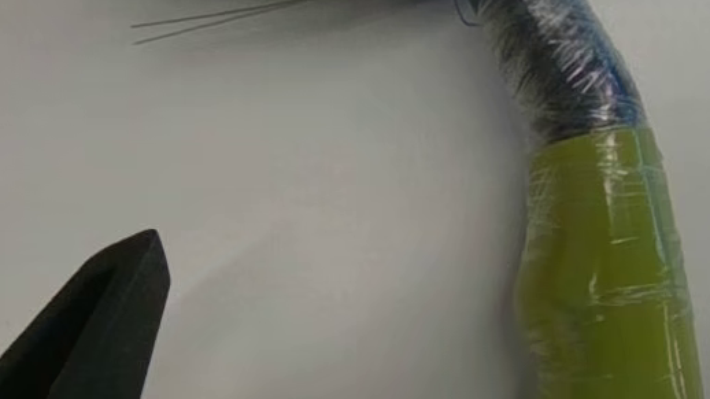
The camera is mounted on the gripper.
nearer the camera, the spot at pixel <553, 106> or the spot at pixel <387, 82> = spot at pixel <553, 106>
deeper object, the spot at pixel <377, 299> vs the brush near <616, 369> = spot at pixel <377, 299>
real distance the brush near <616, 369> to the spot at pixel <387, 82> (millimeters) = 72
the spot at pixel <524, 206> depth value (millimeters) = 169
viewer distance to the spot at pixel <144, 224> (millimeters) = 171
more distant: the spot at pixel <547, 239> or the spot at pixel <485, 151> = spot at pixel <485, 151>
